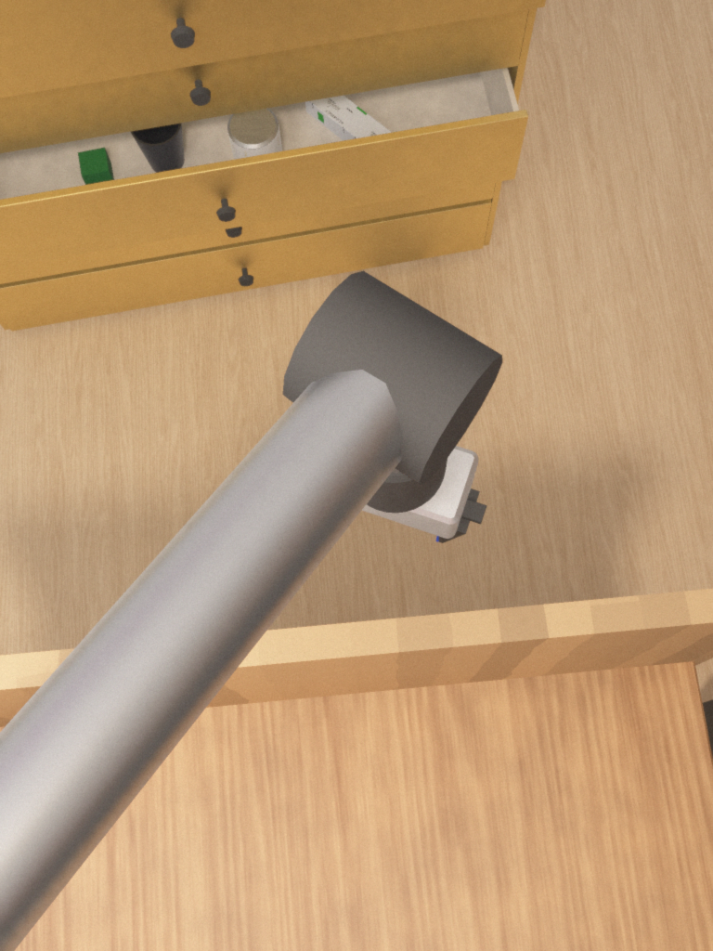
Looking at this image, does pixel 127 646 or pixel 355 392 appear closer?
pixel 127 646

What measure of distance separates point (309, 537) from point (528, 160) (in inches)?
69.85

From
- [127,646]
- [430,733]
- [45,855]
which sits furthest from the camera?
[430,733]

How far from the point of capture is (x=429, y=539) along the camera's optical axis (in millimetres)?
1813

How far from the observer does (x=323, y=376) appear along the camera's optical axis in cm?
44.5

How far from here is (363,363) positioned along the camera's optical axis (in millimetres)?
438

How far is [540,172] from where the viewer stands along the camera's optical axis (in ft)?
6.635

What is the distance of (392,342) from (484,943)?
20.45 inches

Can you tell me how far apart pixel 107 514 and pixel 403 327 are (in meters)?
1.471

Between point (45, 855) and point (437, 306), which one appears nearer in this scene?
point (45, 855)

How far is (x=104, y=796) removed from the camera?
35.3 centimetres

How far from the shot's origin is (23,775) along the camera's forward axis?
34.4 centimetres

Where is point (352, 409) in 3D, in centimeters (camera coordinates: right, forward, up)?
(-0.2, 42.8, 2.7)

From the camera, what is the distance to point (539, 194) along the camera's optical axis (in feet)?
6.589

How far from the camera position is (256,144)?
1.516 meters

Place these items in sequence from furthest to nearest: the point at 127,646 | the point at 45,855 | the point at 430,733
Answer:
1. the point at 430,733
2. the point at 127,646
3. the point at 45,855

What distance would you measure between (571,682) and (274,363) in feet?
3.915

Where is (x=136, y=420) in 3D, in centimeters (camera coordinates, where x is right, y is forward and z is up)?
(-39.2, 188.7, 9.8)

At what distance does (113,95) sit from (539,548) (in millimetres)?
978

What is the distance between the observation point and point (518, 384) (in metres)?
1.894

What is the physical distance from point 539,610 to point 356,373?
0.818 feet

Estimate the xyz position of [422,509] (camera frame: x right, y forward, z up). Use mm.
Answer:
(38, 603, -19)

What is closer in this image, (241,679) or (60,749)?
(60,749)
